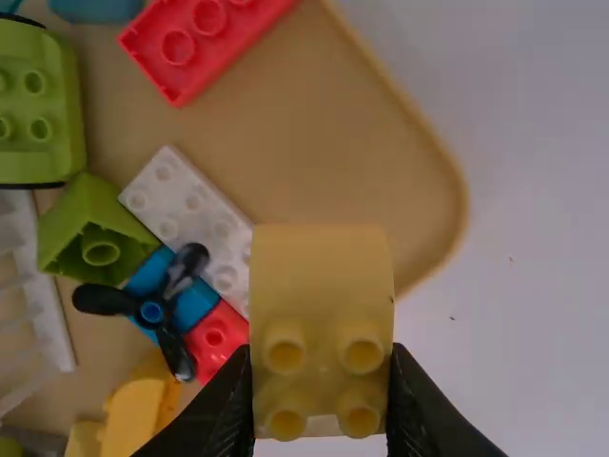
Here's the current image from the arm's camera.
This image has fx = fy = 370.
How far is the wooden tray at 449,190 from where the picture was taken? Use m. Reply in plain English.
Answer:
The wooden tray at 449,190 lies at roughly 0.157 meters from the camera.
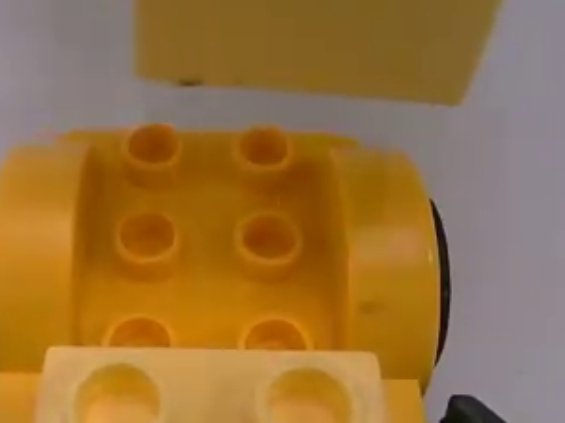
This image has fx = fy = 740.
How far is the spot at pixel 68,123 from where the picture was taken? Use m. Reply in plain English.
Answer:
The spot at pixel 68,123 lies at roughly 0.142 meters from the camera.
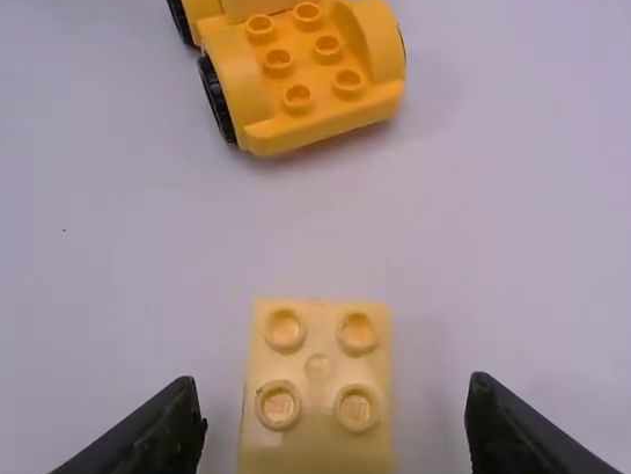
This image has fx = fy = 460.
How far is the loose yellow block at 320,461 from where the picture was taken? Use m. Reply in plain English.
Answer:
The loose yellow block at 320,461 lies at roughly 0.089 meters from the camera.
